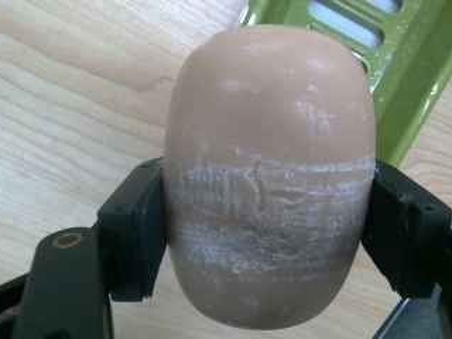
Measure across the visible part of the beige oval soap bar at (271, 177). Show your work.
True size ≈ 5.5 cm
Edge pixels: (164, 177), (372, 177)
Size in pixels = 372 - 164 = 208 px
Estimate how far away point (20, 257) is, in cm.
18.1
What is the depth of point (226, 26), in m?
0.15
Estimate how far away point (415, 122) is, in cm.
14.3
